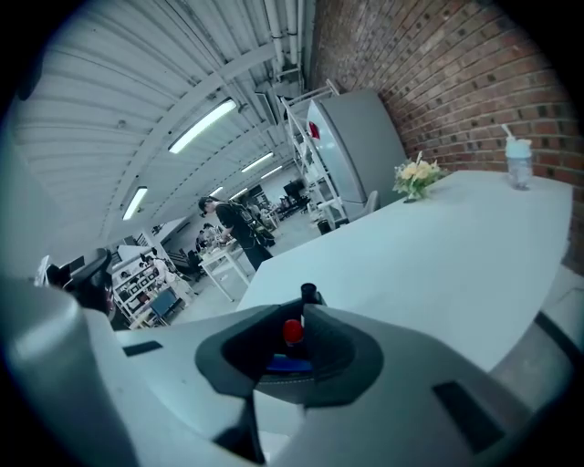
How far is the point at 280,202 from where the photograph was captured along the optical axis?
4303 millimetres

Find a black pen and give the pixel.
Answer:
(309,295)

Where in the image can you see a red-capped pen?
(290,331)

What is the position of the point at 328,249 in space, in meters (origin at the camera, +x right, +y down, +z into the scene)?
(0.131, 0.054, 0.497)

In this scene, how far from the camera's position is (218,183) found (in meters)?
4.07

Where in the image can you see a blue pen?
(290,366)

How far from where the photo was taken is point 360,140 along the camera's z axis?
0.83 metres

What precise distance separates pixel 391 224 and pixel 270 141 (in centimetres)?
443.7

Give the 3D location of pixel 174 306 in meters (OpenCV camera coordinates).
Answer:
(-3.355, 2.056, 2.934)

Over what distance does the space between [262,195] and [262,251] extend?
2778 millimetres

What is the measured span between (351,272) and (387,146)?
3.565 feet

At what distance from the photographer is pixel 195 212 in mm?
4127

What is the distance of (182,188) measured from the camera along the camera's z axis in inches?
130.69

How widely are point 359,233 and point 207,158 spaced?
3.98 m

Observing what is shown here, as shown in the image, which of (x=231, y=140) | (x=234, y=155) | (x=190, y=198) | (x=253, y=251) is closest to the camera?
(x=253, y=251)

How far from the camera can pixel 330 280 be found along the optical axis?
0.35 metres

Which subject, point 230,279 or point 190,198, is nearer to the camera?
point 230,279

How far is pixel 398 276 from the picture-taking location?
0.24 meters

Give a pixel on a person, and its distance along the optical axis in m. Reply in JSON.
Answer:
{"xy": [229, 223], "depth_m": 1.661}

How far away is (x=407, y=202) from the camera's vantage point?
0.48m

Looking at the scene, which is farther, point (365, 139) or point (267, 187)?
point (267, 187)
